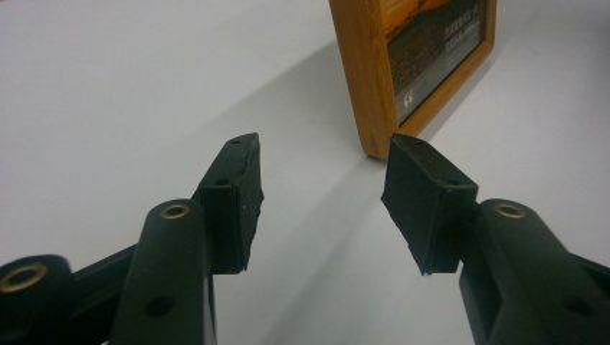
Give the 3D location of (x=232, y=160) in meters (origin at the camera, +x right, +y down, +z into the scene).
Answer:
(-0.021, -0.003, 0.092)

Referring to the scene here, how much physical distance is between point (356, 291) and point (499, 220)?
8.3cm

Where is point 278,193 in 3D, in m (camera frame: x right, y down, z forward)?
(-0.014, 0.012, 0.169)

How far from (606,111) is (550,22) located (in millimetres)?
148

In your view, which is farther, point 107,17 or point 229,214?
point 107,17

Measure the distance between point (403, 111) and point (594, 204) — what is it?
122 millimetres

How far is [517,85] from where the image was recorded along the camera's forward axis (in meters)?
0.247

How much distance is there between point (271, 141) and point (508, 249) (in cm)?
14.8

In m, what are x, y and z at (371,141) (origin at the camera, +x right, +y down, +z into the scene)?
(0.039, -0.017, 0.177)

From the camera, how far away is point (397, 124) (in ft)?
0.572

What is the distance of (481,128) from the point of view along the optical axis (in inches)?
8.32

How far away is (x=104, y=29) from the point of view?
26.5 cm

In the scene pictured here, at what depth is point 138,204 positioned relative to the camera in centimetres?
15.9

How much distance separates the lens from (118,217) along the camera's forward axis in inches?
6.06

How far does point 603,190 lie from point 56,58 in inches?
15.07

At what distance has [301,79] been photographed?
23.4 cm

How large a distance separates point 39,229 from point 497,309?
18.7 cm

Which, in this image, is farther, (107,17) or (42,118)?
(107,17)

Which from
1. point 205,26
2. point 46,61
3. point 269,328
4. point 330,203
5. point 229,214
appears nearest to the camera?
point 229,214

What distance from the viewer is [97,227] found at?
0.492ft

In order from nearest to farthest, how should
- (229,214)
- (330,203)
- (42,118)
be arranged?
1. (229,214)
2. (330,203)
3. (42,118)

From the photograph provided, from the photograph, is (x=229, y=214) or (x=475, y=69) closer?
(x=229, y=214)

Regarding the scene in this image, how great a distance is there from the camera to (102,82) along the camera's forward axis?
0.219 meters
